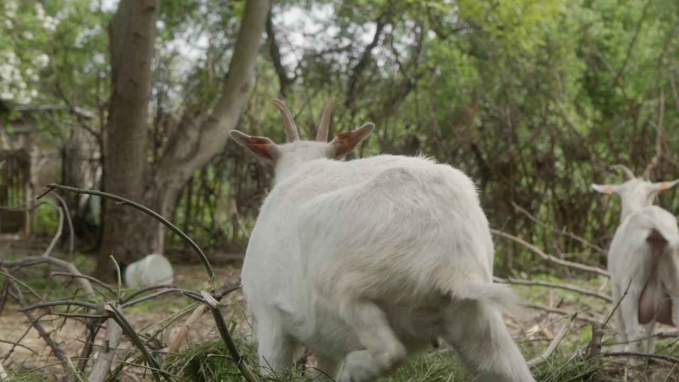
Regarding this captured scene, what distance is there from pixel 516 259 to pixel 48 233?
871 centimetres

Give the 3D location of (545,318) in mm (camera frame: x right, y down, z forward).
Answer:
(1677, 1041, 5652)

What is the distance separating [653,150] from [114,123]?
7.36m

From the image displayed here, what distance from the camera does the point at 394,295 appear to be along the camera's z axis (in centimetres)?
233

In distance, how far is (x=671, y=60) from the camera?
11438 mm

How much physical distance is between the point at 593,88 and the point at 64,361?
15368 mm

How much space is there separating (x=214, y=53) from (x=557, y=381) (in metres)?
9.34

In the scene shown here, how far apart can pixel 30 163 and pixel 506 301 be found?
510 inches

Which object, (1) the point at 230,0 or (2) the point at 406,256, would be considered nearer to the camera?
(2) the point at 406,256

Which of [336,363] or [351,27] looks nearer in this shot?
[336,363]

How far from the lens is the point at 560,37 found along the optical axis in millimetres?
12969

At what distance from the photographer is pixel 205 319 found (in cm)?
630

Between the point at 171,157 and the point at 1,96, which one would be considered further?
the point at 1,96

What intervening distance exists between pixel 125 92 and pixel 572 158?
6.27 metres

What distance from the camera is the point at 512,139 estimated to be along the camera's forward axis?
34.0 feet

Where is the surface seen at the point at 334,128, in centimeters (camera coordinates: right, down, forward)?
(-7, -93, 1027)

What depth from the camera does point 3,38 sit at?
15391 millimetres

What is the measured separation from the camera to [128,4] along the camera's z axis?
25.7 ft

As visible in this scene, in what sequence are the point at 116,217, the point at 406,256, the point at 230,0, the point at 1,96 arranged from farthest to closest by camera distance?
1. the point at 1,96
2. the point at 230,0
3. the point at 116,217
4. the point at 406,256

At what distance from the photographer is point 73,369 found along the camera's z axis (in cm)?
273

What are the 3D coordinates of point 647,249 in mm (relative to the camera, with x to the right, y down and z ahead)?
(2170, 412, 4875)

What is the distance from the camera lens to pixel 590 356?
339cm

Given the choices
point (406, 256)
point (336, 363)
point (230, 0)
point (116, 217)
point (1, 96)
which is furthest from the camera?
point (1, 96)
